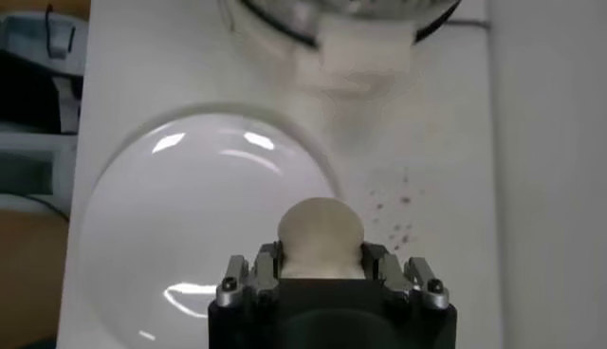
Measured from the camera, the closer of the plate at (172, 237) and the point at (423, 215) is the plate at (172, 237).
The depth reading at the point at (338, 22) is 25.2 cm.
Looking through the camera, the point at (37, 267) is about 103.2 cm away.
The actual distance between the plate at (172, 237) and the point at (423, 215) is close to 35.4 cm.
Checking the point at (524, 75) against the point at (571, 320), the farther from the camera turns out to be the point at (524, 75).
